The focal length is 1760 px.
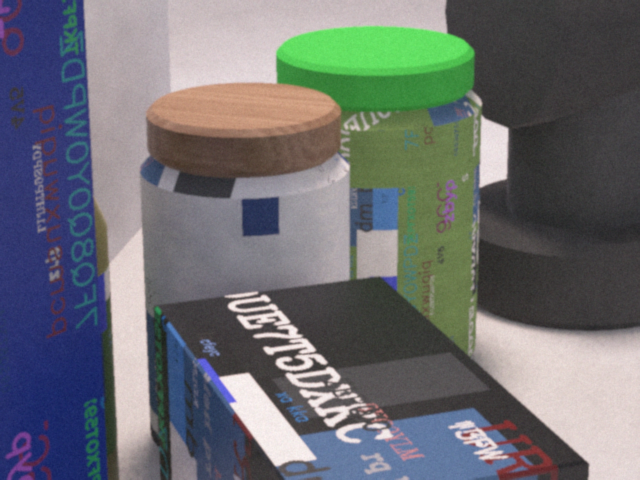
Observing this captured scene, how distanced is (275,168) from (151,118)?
0.142ft

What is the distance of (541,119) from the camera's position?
65.6cm

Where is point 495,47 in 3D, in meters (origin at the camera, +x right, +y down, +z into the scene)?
(0.066, -0.073, 0.664)

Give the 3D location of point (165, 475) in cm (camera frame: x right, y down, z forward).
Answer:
(-4.5, 6.8, 51.0)

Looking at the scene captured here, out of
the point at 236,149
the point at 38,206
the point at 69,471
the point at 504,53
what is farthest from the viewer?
the point at 504,53

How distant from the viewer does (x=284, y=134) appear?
51.8 cm

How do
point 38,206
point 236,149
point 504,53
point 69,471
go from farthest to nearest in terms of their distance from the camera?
point 504,53 > point 236,149 > point 69,471 > point 38,206

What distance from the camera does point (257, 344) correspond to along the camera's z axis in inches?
18.54

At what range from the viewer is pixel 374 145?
0.58 m

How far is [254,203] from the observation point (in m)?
0.52

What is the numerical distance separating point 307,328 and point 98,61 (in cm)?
26.7

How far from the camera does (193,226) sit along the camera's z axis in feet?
1.72

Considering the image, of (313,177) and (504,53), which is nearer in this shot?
(313,177)

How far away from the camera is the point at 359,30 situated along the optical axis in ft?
2.08

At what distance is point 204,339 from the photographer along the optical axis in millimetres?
474

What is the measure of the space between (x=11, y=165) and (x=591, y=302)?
1.101 ft

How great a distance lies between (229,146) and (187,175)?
18 mm

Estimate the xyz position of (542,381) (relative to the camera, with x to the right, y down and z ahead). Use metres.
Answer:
(0.079, 0.051, 0.627)

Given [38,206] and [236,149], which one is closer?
[38,206]

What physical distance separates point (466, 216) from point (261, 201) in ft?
0.37

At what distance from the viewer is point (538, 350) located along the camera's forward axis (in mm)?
654

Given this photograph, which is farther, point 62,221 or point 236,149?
point 236,149

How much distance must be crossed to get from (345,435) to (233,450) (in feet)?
0.11
